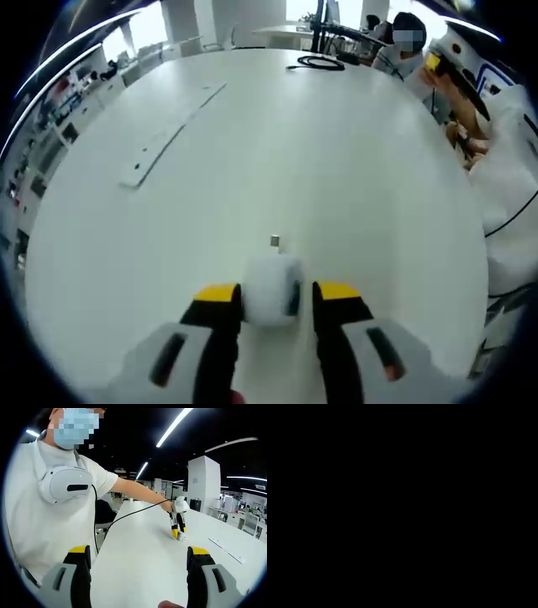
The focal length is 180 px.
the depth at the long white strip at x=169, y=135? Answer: Roughly 22.6 cm
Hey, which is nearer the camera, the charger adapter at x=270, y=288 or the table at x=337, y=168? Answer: The charger adapter
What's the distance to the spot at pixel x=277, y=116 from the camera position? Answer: Roughly 24.2 cm
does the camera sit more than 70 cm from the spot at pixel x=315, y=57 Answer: No
